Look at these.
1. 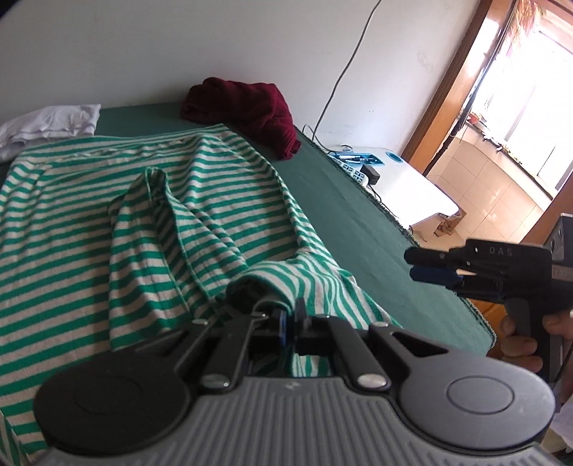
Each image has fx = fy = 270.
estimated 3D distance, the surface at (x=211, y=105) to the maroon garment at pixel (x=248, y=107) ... 3in
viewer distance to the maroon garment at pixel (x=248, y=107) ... 21in
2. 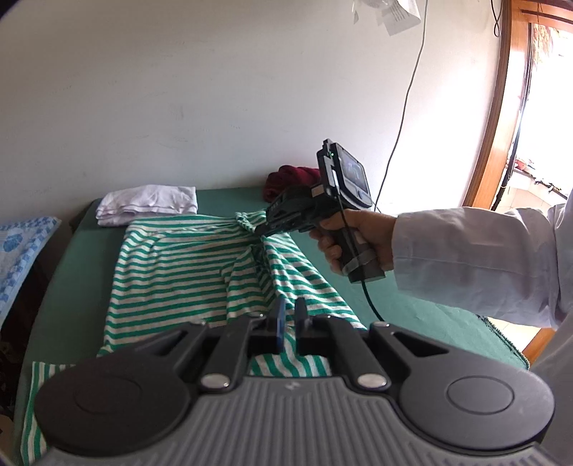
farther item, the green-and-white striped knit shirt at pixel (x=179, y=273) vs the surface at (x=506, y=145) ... the surface at (x=506, y=145)
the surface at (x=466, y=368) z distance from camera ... 2in
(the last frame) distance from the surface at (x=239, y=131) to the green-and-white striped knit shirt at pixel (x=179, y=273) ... 18in
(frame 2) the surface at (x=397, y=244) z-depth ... 11in
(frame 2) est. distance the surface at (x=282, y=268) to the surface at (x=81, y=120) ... 26in
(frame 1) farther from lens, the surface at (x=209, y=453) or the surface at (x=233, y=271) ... the surface at (x=233, y=271)
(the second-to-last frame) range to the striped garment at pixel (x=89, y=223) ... 10in
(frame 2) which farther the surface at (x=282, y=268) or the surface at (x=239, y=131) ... the surface at (x=239, y=131)
